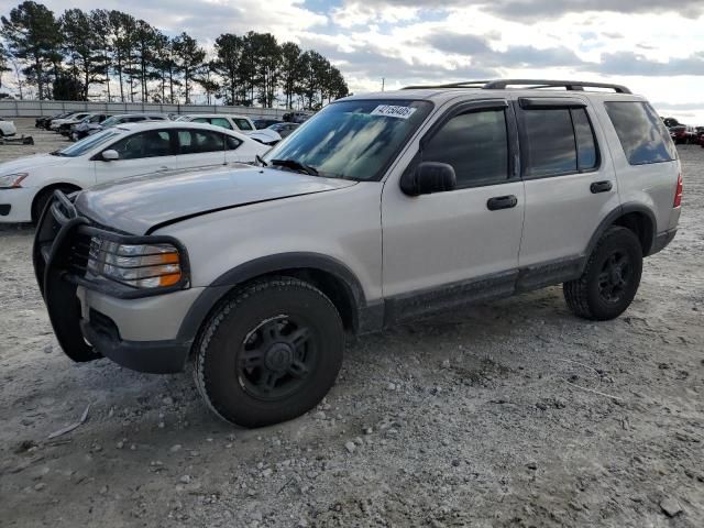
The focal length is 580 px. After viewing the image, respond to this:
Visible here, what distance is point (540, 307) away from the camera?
17.7 feet

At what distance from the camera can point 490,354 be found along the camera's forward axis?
171 inches

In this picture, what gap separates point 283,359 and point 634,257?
3.40 m

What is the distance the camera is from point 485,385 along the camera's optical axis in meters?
3.85

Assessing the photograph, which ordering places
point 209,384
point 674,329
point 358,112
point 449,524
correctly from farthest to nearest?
point 674,329
point 358,112
point 209,384
point 449,524

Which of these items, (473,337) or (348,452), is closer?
(348,452)

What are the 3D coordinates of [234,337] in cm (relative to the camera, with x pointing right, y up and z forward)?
(-60, -37, 299)

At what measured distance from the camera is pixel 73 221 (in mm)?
3021

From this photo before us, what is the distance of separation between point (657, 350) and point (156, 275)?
12.2 feet

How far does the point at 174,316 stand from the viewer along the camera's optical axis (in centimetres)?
284

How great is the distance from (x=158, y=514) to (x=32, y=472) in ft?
2.56

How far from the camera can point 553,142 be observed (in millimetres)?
4352

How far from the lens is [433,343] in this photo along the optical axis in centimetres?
451

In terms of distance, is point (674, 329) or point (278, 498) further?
point (674, 329)

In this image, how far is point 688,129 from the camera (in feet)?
121

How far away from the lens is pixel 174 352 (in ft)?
9.47

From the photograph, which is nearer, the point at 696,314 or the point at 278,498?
the point at 278,498

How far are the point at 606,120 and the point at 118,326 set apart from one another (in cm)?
398

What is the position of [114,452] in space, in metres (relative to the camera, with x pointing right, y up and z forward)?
(-1.25, -0.99, 3.07)

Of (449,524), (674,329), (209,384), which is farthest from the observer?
(674,329)

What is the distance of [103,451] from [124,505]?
510 millimetres

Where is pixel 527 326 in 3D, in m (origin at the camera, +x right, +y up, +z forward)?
(1.49, -0.53, 4.95)

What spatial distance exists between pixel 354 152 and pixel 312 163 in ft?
1.01
